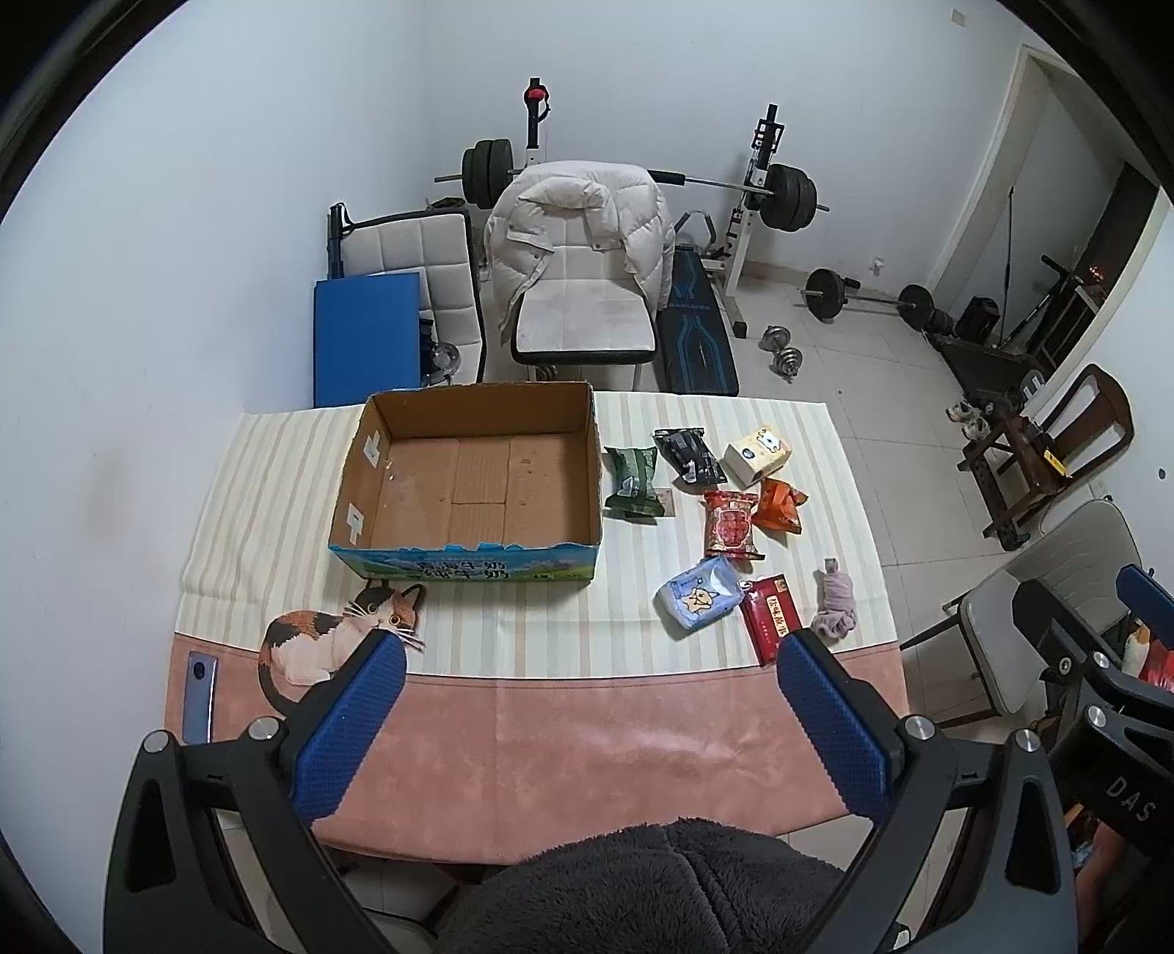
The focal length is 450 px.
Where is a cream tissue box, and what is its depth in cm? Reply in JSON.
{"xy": [759, 453], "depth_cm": 62.8}
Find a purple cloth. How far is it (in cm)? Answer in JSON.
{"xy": [836, 607], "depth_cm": 51.2}
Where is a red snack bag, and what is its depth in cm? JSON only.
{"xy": [731, 522], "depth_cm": 59.1}
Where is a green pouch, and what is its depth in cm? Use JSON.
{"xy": [632, 479], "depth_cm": 62.2}
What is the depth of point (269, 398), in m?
0.811
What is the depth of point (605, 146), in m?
1.544
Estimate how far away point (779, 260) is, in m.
2.025
